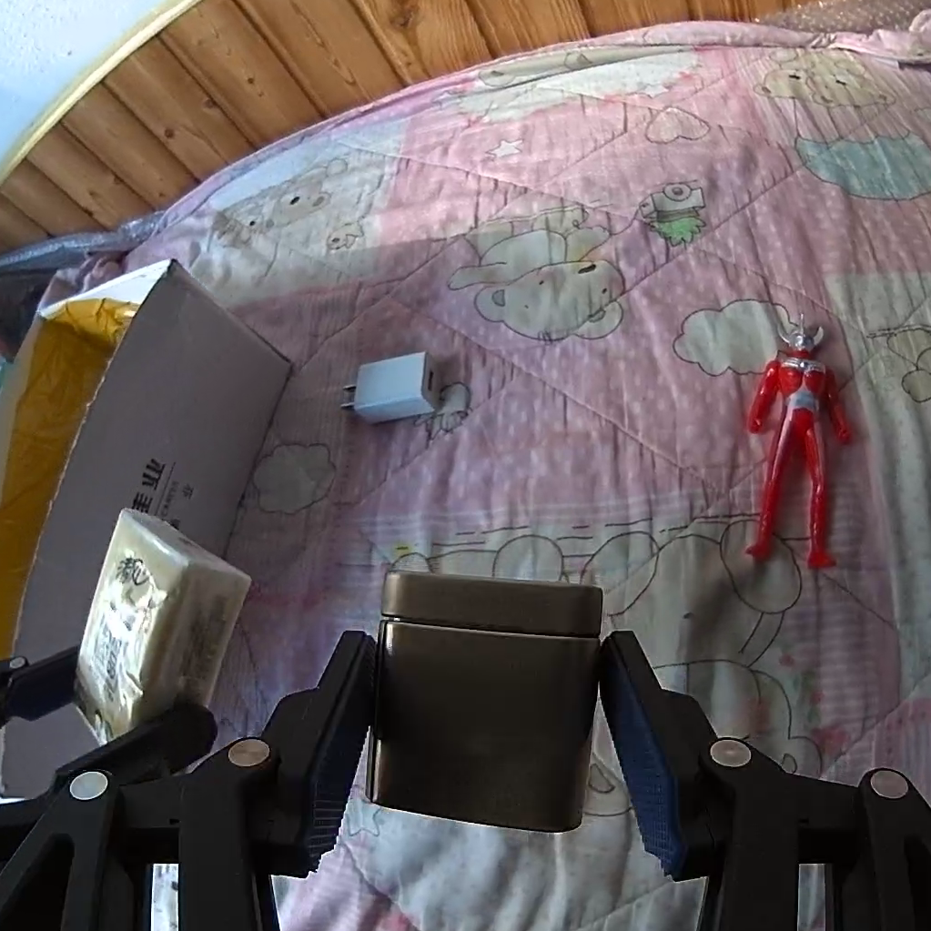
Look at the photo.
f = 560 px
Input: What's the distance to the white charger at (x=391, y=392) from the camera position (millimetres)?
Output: 291 millimetres
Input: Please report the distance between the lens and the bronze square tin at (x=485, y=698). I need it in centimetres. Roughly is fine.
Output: 11 centimetres
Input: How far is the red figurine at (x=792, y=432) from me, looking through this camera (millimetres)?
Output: 214 millimetres
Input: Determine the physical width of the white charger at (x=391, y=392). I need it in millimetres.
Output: 36 millimetres
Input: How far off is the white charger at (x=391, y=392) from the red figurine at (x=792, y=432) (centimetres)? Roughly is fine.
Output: 20 centimetres
